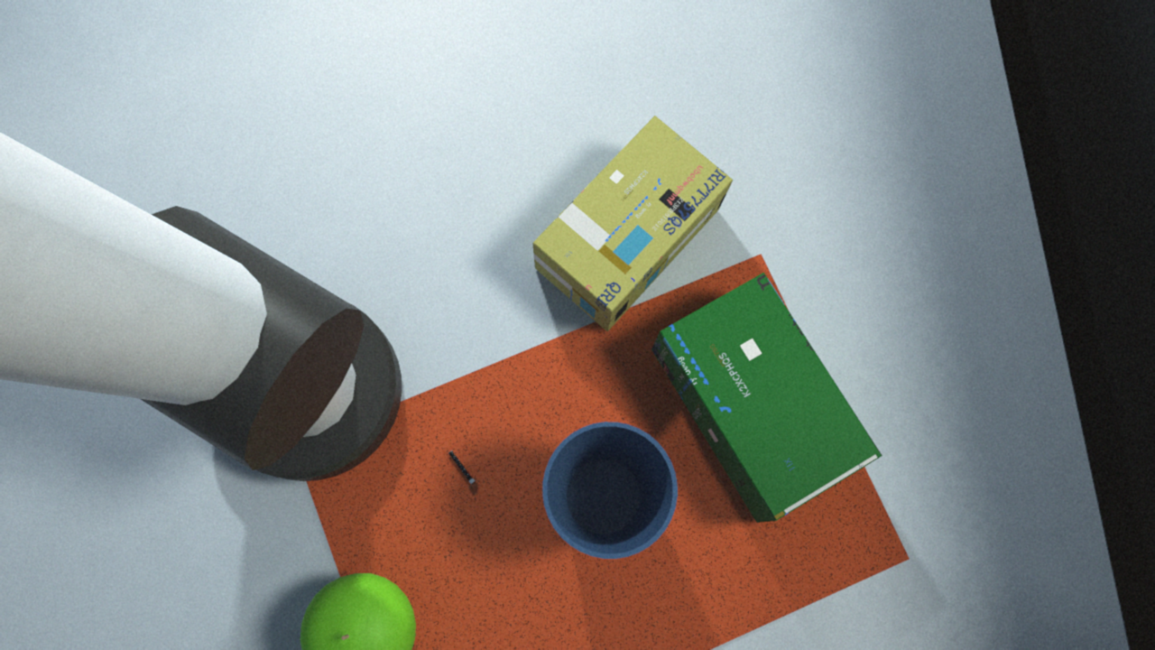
camera-to-cup at (610, 490) distance: 69.8 centimeters
sensor-to-box at (630, 222) distance: 68.0 centimeters
depth to the bolt at (463, 468): 69.9 centimeters
point (188, 421) observed depth: 49.3 centimeters
depth to point (779, 412): 65.2 centimeters
range to point (381, 630): 61.4 centimeters
